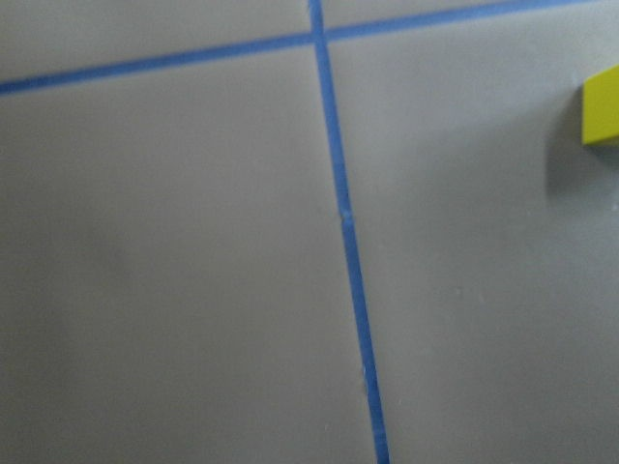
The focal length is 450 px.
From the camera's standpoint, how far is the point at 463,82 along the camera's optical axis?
1.112 ft

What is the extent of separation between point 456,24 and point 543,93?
0.084 metres

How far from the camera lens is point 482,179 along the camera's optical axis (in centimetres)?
34.1

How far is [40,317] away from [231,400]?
159 millimetres

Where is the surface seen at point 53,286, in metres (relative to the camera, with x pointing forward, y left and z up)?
(0.341, 0.194, -0.039)

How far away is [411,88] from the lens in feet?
1.111

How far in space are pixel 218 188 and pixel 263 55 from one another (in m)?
0.106

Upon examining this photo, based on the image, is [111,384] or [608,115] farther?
[111,384]

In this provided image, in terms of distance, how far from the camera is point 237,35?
0.337 meters

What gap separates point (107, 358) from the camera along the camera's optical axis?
34.2 centimetres

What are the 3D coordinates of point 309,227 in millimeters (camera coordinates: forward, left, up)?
(341, 0, 5)

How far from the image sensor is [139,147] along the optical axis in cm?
33.9

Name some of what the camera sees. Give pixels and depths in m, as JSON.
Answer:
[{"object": "yellow block", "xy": [602, 115], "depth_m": 0.319}]

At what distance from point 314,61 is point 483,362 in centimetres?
26.2

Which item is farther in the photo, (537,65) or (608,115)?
(537,65)

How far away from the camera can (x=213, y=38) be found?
13.26 inches

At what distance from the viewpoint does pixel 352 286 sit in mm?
342
